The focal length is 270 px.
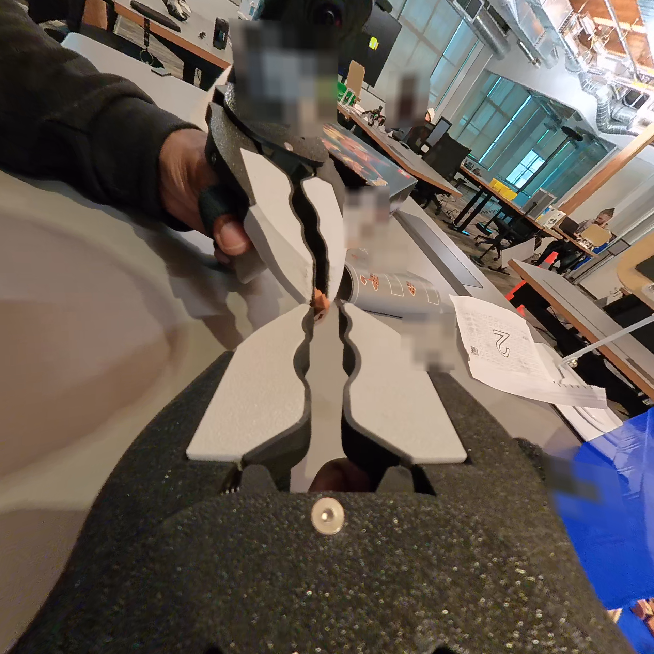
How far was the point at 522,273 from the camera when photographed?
4.964 feet

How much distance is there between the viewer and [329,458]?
183 mm

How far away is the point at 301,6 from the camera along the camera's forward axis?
0.14 m

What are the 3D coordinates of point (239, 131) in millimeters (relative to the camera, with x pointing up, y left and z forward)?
(112, 50, 158)

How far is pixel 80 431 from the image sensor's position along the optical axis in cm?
13.4

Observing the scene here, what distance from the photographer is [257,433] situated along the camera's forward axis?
0.07 metres

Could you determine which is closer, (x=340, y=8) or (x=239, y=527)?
(x=239, y=527)

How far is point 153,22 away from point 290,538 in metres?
1.90

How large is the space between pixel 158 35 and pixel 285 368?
190.4 centimetres

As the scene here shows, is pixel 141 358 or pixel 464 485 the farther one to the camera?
pixel 141 358

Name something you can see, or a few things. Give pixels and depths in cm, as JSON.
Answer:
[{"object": "printed white sheet", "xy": [501, 349], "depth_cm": 39.1}]

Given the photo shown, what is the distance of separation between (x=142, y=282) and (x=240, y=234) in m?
0.10

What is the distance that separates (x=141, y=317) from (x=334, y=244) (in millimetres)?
140

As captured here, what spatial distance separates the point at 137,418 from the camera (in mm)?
148

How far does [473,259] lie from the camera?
3.93m

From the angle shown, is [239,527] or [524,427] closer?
[239,527]

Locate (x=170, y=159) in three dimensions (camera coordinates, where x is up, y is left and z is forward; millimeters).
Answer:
(117, 109, 192)

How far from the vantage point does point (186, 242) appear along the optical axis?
25.6cm
